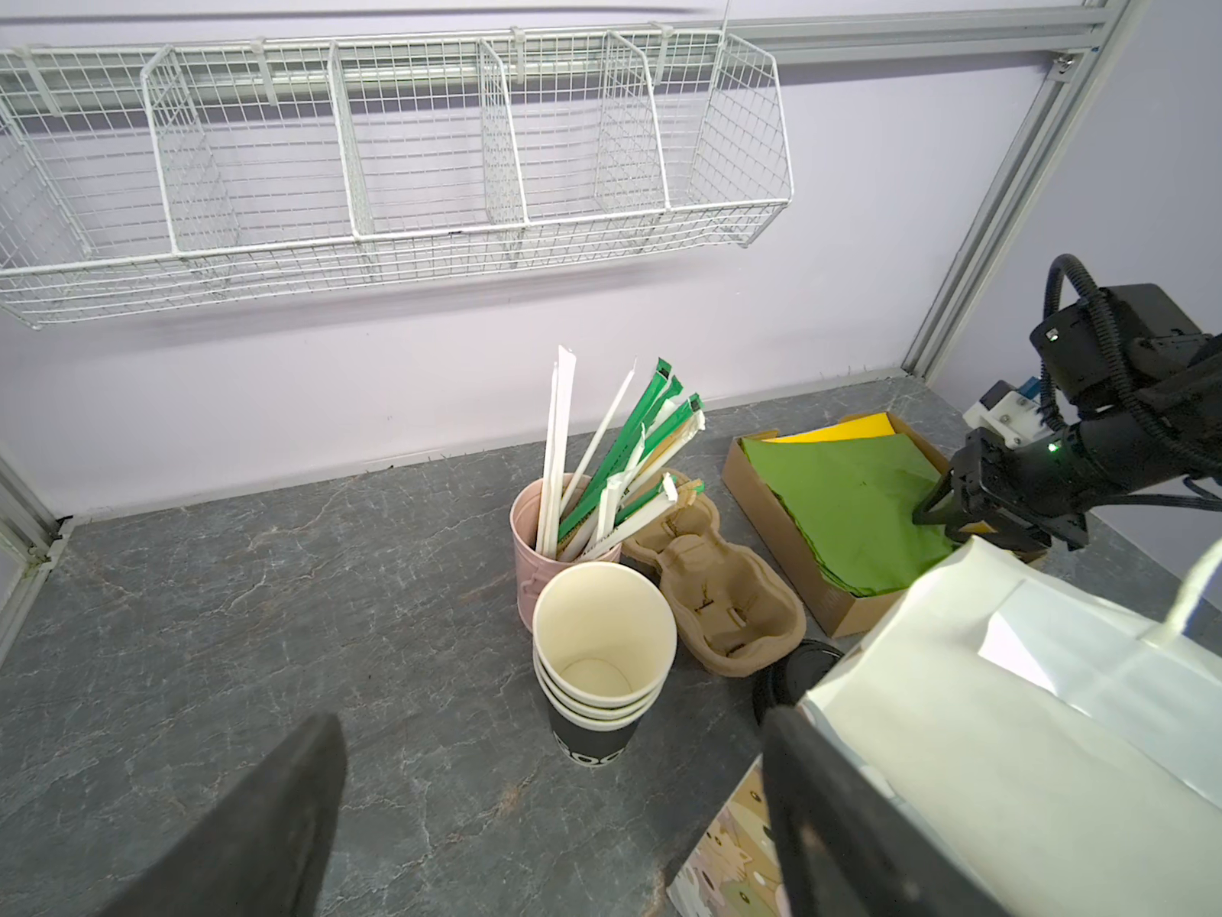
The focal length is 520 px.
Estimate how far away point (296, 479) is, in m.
0.622
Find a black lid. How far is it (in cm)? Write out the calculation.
Pixel: (796, 675)
Opposite edges: (752, 708), (833, 646)
Span in the image = √((833 − 752)² + (708 − 646)²) = 102 px
Physical span ≈ 8.0 cm
Distance from the camera = focal length × physical span / span in the image = 520 × 8.0 / 102 = 40.8 cm
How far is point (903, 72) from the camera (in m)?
0.539
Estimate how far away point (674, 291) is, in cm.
63.0
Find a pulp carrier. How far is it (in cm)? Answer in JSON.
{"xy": [714, 587], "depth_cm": 47.5}
